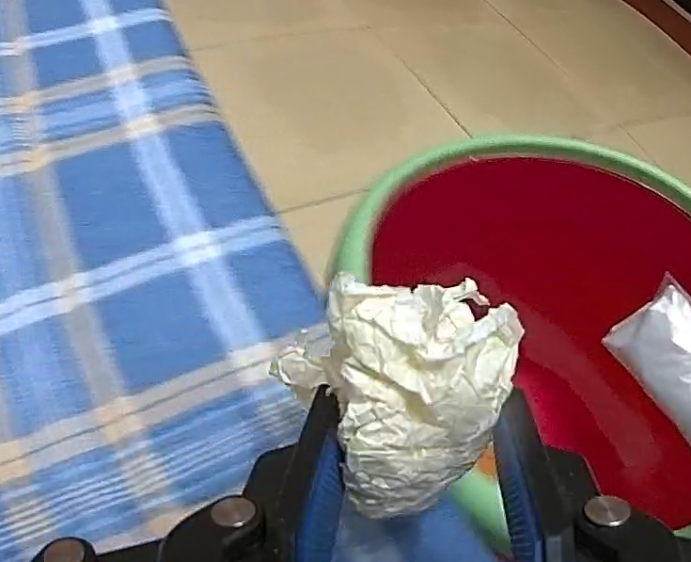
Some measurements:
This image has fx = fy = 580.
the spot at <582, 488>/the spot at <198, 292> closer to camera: The spot at <582, 488>.
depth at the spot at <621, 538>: 7 cm.
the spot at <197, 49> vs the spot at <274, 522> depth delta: 108 cm.
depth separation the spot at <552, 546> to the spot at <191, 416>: 9 cm.
